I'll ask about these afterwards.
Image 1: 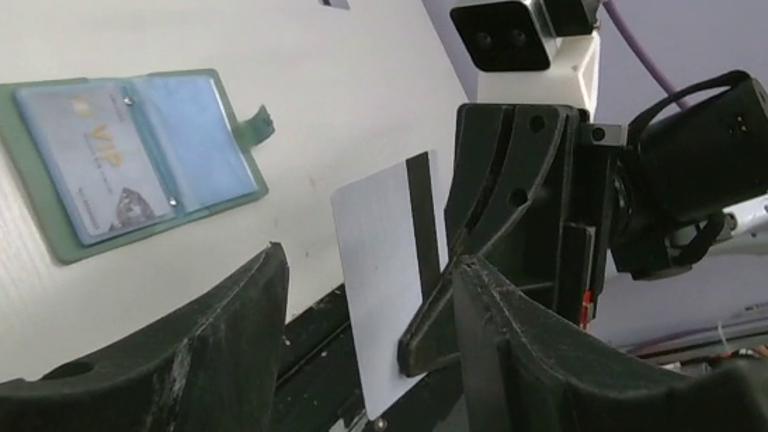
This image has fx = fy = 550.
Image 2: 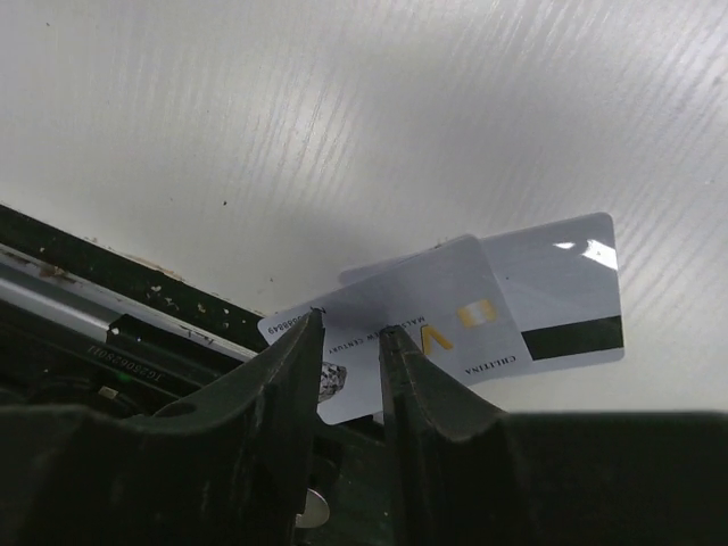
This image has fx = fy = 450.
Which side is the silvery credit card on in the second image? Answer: right
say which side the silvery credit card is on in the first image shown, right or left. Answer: left
